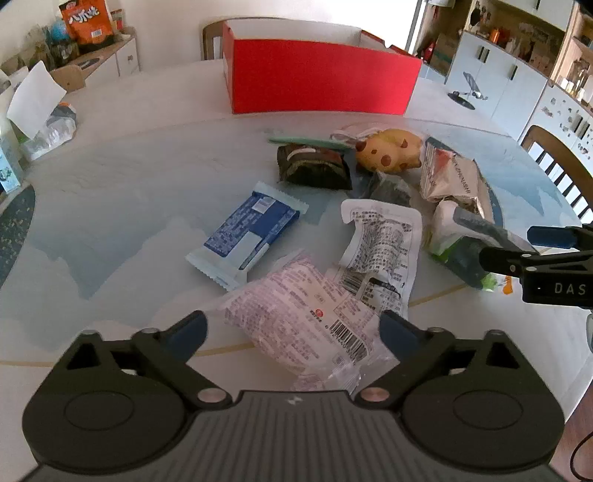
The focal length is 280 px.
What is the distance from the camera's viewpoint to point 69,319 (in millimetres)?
153

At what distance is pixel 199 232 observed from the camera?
21.4 cm

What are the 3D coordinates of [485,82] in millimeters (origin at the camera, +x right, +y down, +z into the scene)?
(1602, -1367, 1588)

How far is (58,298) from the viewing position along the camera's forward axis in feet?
0.53

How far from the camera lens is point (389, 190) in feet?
0.76

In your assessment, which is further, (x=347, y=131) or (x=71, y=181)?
(x=347, y=131)

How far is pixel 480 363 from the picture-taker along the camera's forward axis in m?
0.06

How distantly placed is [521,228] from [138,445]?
408 mm

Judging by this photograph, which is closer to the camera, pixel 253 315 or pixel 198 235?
pixel 253 315

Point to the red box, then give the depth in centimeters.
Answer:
(318, 83), 32.1 centimeters

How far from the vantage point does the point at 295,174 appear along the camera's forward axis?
236mm

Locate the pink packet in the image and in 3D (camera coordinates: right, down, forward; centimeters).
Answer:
(307, 326), at (0.7, 4.0, 13.4)

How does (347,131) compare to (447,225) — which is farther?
(347,131)

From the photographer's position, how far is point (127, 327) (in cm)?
16.0

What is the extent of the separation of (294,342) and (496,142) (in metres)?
0.58

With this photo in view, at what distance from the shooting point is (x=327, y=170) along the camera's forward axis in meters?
0.24

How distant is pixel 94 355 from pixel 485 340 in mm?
134

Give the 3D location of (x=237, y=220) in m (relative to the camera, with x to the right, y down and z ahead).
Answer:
(-0.042, -0.020, 0.207)

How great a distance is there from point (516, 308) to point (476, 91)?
1.870 ft
